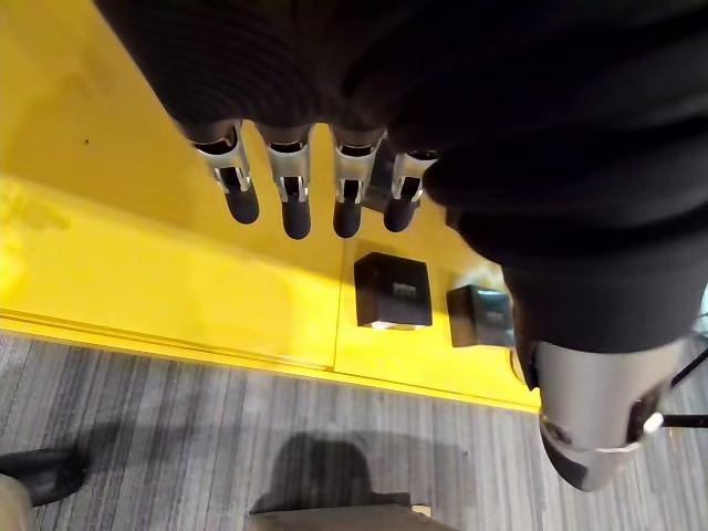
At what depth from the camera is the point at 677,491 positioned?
1.337 meters

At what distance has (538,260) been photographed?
67mm

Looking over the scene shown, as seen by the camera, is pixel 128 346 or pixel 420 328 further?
pixel 420 328

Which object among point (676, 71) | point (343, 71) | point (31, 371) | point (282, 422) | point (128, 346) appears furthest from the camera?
point (282, 422)

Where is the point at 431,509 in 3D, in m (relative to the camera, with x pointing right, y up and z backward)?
(0.154, -0.514, -0.738)

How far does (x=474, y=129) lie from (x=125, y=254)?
400 mm

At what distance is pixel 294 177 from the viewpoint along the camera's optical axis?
0.448ft

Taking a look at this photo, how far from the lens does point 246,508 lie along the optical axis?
55.1 centimetres

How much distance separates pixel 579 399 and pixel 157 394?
60.0 centimetres

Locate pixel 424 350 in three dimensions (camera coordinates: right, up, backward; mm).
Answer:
(100, -119, -537)

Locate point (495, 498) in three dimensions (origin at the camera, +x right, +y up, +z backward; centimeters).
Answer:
(33.4, -55.8, -84.1)

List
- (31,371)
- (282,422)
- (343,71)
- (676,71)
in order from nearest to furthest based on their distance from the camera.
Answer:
(676,71) → (343,71) → (31,371) → (282,422)

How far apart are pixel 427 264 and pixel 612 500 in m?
1.145

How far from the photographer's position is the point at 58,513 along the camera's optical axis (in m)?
0.435

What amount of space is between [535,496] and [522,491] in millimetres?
56

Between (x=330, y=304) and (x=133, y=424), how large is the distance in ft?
1.151

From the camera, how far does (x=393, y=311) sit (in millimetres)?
481

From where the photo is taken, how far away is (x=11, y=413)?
43.5 cm

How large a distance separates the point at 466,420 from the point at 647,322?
2.931ft

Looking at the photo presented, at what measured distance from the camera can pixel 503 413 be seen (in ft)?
3.073

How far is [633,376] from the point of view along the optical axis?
7.9 centimetres

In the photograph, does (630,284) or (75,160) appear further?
(75,160)

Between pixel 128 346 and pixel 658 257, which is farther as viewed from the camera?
pixel 128 346
